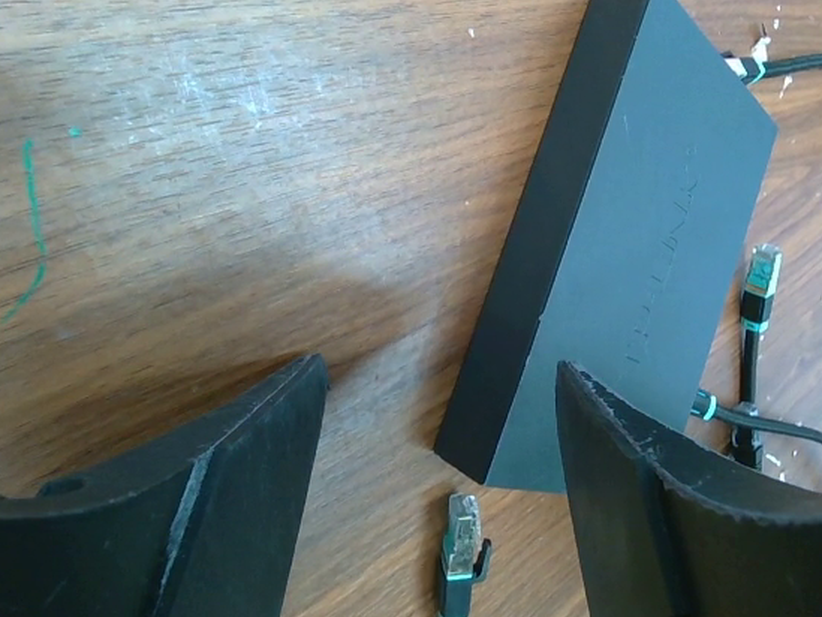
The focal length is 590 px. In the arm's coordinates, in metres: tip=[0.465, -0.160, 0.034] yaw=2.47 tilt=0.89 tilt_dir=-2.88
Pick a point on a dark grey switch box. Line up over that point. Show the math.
Dark grey switch box: at (617, 265)
Going straight down, the gripper lands at: (391, 349)
Error right in the picture ≈ 0.067 m
Error up in the picture ≈ 0.021 m
Picture right, in the arm's axes = (cos(yaw), sin(yaw)) = (cos(2.47), sin(2.47)) = (-0.783, 0.622)
Picture up, in the arm's axes = (-sin(yaw), cos(yaw)) = (-0.622, -0.783)
Move = error right · picture right + error up · picture up = 0.067 · (-0.783, 0.622) + 0.021 · (-0.622, -0.783) = (-0.066, 0.025) m
New position = tip + move = (0.465, -0.160) + (-0.066, 0.025) = (0.399, -0.135) m
Length of the move = √((-0.066)² + 0.025²) = 0.071 m
Lined up before moving (within 0.02 m)? 0.071 ≥ 0.02, so no
